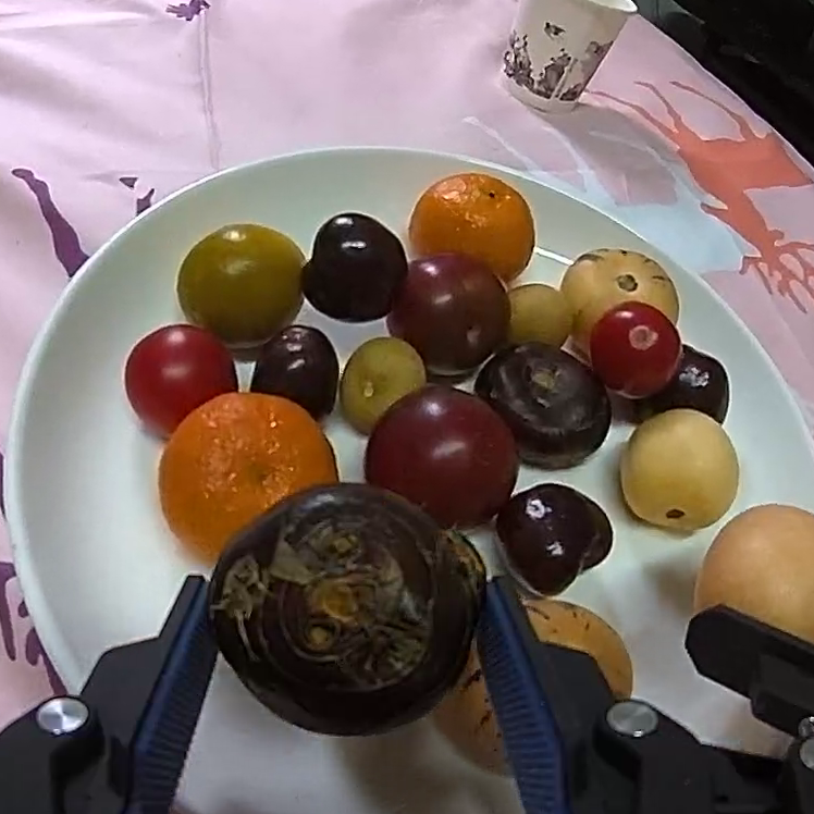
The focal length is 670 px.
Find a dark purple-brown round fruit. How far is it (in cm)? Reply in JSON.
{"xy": [346, 611], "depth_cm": 10.2}
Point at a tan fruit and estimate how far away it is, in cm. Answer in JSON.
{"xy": [771, 571], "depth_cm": 12.6}
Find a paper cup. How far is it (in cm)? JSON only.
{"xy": [563, 38], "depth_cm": 32.6}
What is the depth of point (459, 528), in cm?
17.5
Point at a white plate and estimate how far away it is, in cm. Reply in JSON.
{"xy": [84, 380], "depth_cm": 18.2}
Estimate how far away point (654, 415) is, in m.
0.21
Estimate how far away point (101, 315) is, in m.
0.19
